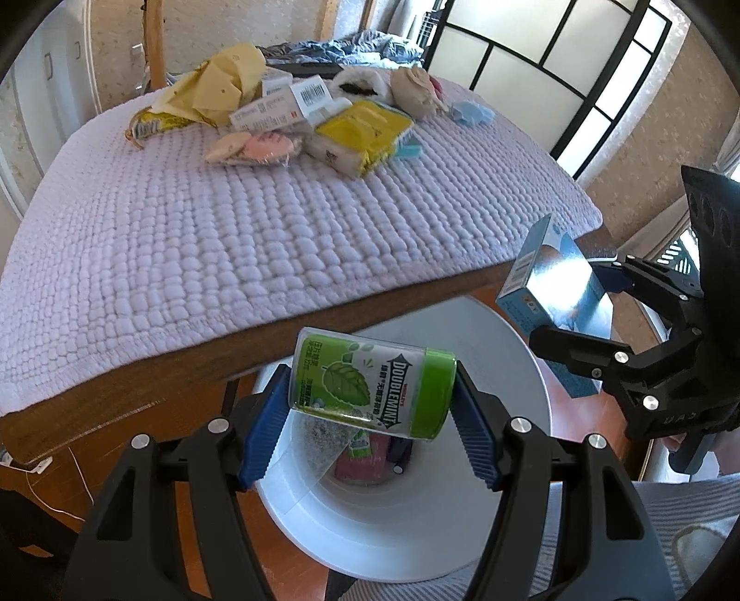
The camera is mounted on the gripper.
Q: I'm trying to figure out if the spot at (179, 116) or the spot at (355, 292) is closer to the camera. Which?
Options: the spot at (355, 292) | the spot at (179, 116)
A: the spot at (355, 292)
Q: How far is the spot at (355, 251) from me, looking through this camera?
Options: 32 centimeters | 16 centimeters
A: 16 centimeters
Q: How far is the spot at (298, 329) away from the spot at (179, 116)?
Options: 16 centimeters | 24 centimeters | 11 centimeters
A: 24 centimeters
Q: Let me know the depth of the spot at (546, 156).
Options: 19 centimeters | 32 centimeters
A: 32 centimeters
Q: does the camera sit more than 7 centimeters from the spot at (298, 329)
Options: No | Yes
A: Yes
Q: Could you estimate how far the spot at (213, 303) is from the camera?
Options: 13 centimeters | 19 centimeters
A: 13 centimeters
